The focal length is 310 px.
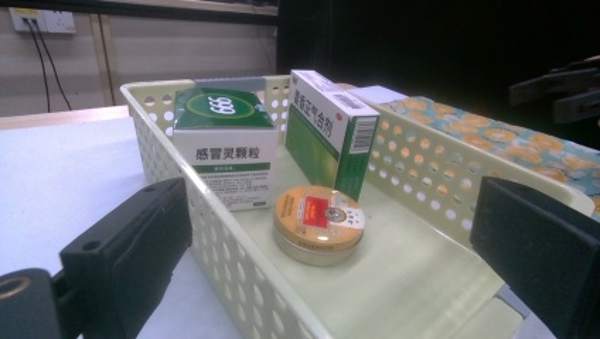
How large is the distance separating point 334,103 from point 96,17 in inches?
53.87

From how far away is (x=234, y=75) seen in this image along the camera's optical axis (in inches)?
68.74

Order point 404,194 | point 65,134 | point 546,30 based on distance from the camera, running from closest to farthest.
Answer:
point 404,194
point 65,134
point 546,30

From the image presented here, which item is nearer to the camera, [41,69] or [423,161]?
[423,161]

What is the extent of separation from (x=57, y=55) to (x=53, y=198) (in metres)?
1.270

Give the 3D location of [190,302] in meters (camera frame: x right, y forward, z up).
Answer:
(-0.066, 0.185, -0.081)

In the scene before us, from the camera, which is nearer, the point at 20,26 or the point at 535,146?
the point at 535,146

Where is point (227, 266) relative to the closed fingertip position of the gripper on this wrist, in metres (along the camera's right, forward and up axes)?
(-0.047, 0.042, -0.043)

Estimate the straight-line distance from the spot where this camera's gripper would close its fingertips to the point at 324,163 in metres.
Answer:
0.164

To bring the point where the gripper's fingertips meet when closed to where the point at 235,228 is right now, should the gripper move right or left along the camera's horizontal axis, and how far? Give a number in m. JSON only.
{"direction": "left", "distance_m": 0.036}

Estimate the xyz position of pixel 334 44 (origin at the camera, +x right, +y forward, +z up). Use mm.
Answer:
(154, 1306, 533)

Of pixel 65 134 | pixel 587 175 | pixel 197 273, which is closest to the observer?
pixel 197 273

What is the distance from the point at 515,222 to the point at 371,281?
0.500ft

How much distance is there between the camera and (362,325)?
185 millimetres

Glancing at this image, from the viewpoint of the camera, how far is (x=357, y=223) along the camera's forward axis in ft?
0.750

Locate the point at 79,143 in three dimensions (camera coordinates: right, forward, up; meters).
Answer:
(-0.232, 0.322, 0.027)

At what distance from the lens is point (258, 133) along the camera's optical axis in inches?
8.95

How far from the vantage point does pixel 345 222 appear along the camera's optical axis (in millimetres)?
228

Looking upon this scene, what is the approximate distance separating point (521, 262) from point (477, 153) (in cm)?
18.3

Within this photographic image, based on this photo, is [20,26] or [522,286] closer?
[522,286]

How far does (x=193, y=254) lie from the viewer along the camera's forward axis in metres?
0.209

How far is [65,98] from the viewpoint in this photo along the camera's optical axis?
4.118 ft

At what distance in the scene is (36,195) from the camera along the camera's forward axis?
0.807 ft

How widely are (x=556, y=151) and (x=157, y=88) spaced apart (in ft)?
1.912

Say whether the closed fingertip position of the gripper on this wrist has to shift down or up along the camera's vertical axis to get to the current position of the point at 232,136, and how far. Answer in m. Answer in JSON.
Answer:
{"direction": "up", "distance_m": 0.030}

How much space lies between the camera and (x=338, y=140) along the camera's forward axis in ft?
0.818

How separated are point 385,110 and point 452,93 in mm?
850
